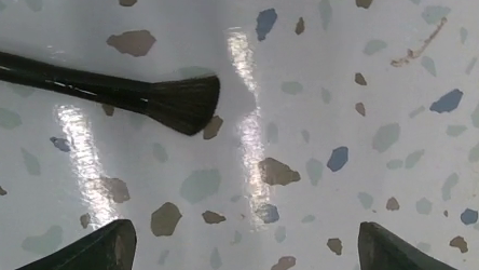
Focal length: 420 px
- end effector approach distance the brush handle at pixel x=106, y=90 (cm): 7.2
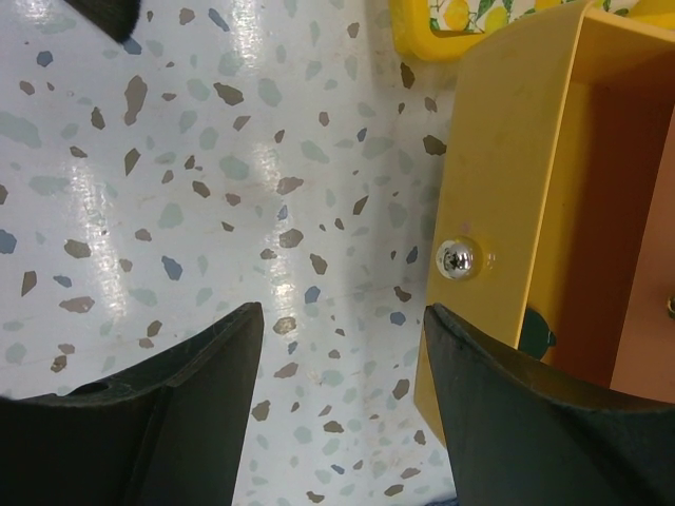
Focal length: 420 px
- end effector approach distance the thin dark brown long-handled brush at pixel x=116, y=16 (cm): 19.3
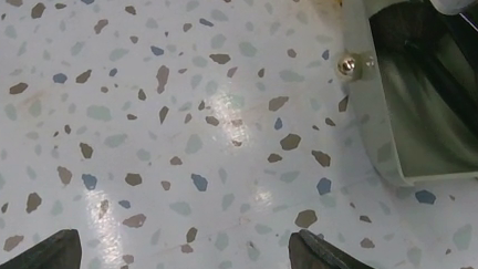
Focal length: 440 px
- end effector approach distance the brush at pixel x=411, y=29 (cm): 25.3
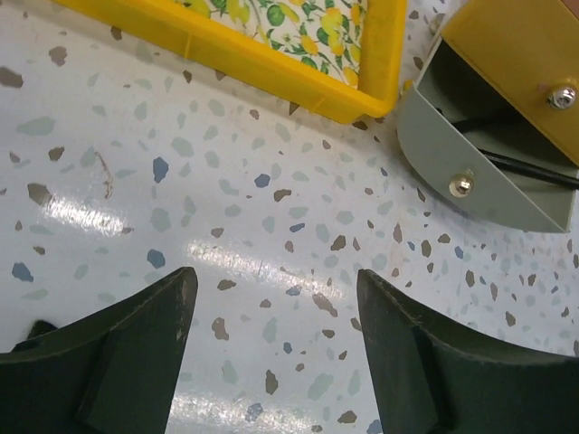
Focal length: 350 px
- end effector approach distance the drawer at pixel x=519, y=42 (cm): 22.0
